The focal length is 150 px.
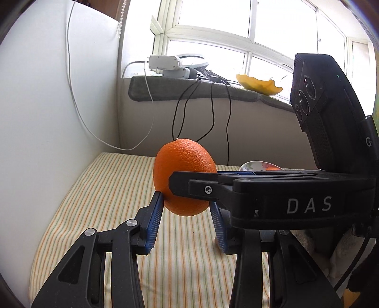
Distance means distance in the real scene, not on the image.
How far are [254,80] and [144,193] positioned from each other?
1.568 feet

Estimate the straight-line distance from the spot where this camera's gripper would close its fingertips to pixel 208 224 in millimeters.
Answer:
126

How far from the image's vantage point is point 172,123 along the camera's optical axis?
431 millimetres

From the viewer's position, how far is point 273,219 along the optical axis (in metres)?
0.045

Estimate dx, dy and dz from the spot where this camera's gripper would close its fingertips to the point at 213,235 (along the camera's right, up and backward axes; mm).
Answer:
(43, -90, -76)

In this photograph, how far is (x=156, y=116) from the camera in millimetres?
447

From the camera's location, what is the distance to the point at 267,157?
1.769 ft

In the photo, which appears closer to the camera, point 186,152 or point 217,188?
point 217,188

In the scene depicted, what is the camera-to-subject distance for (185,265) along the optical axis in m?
0.158

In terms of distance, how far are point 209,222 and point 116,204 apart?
16.6cm

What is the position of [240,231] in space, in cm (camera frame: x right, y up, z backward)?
(2.9, -4.0, -6.8)

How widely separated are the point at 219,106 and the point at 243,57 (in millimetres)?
951

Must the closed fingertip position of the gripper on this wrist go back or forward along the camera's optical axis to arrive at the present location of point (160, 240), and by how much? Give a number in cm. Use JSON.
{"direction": "forward", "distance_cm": 5.8}

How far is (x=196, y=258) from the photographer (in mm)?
169

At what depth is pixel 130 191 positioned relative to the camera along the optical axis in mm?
261

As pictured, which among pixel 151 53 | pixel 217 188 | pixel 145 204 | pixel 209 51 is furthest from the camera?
pixel 209 51

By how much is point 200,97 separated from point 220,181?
1.286ft

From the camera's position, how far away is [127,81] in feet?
1.294

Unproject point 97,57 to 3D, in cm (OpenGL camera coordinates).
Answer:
(-22.1, 24.9, -24.7)

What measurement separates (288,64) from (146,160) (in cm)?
147.1

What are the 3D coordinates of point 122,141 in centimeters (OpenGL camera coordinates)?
(-23.7, 5.7, -49.8)

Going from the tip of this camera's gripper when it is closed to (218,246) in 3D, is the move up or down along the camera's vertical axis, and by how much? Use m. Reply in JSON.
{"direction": "down", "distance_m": 0.101}

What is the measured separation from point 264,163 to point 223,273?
291 millimetres

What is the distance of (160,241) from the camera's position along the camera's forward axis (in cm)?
18.7

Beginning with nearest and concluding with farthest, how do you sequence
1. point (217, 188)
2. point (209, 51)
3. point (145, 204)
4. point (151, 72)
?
1. point (217, 188)
2. point (145, 204)
3. point (151, 72)
4. point (209, 51)

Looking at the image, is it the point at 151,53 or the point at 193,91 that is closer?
the point at 193,91
